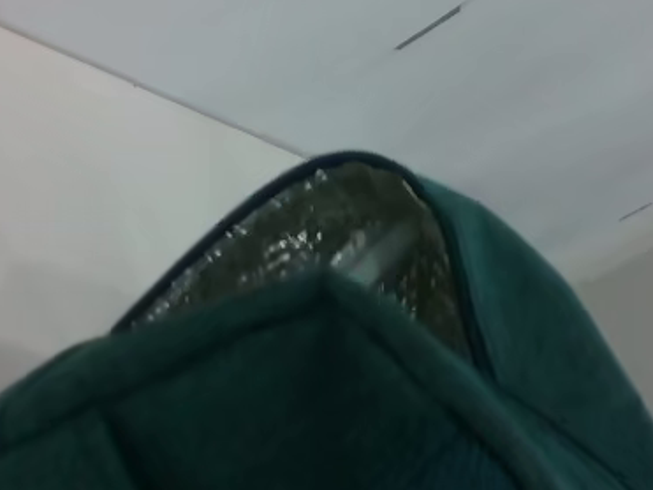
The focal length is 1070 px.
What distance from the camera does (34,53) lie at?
47.9 centimetres

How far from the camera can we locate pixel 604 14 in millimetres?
689

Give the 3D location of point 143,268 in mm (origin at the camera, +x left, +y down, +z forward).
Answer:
(81, 11, 472)

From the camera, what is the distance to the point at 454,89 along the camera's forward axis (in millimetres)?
709

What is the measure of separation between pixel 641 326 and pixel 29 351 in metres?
1.33

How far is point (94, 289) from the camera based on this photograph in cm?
43.0

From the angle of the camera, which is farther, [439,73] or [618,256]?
[618,256]

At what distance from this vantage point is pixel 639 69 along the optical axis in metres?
0.81

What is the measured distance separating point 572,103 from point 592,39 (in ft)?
0.35

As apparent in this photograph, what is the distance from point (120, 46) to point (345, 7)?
0.394 ft

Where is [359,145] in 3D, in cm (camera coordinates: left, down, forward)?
(-2.3, -6.8, 73.6)

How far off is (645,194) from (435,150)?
47.8 cm

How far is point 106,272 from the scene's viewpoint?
0.44 m

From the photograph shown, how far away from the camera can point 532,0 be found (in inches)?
24.87

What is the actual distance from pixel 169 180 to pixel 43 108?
8.8 centimetres

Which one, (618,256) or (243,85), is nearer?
(243,85)

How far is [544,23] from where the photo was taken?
0.67m

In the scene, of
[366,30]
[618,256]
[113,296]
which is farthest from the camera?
[618,256]

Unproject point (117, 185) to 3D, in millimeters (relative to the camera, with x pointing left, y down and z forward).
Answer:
(95, -27, 487)

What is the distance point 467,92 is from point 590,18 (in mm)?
90

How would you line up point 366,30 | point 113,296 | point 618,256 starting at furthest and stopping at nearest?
point 618,256, point 366,30, point 113,296

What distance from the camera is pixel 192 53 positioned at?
0.54 metres

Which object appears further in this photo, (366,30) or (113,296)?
(366,30)
